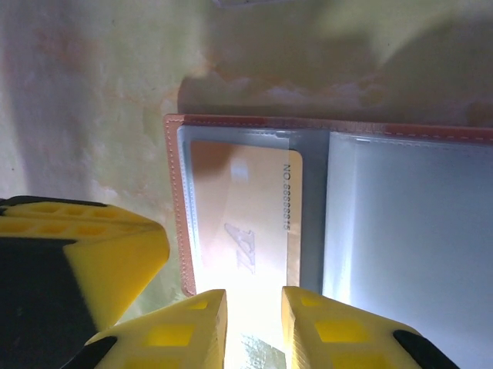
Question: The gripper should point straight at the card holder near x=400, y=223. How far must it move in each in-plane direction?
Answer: right 4.2 centimeters and up 2.6 centimeters

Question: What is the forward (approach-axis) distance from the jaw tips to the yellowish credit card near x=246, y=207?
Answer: 3.6 centimeters

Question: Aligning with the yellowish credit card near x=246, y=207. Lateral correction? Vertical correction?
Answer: left 0.2 centimeters and up 1.4 centimeters

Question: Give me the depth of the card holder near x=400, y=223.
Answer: 8.6 centimeters

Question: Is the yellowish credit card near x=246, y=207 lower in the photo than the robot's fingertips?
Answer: no

